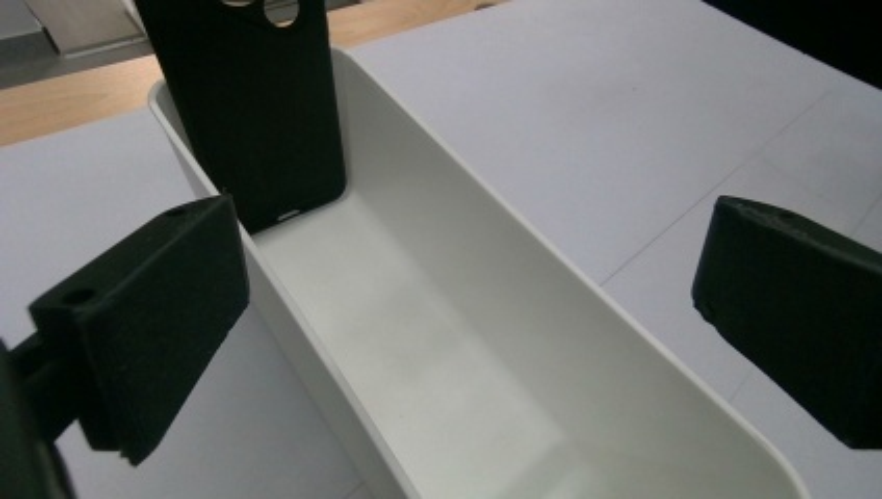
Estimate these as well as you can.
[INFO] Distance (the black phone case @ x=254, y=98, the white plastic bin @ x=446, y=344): 15.8 centimetres
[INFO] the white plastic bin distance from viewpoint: 24.1 centimetres
